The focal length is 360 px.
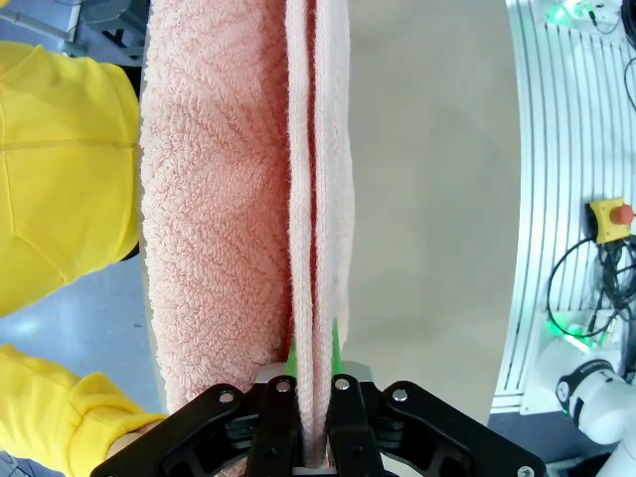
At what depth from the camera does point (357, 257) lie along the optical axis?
1.676ft

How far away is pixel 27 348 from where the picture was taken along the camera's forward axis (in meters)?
1.756

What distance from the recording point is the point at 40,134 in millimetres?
345

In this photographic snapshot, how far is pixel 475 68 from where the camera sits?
447mm

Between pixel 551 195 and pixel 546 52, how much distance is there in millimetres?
291

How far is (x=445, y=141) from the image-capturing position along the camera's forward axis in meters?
0.471

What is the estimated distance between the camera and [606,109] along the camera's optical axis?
1.768 ft

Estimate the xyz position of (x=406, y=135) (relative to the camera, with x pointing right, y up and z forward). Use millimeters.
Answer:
(124, 151, 477)

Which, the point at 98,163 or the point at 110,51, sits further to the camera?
the point at 110,51

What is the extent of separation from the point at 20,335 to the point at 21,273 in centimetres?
217.6

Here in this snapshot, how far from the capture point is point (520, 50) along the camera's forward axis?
21.68 inches

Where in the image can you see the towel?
[309,199]

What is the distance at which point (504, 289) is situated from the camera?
1.603 feet

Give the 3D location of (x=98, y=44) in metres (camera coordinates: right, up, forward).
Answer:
(-1.120, 1.026, 1.407)

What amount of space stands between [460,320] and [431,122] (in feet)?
0.956

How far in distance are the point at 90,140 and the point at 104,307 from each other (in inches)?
57.66

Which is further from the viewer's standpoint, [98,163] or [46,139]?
[98,163]

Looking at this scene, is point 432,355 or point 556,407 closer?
point 432,355
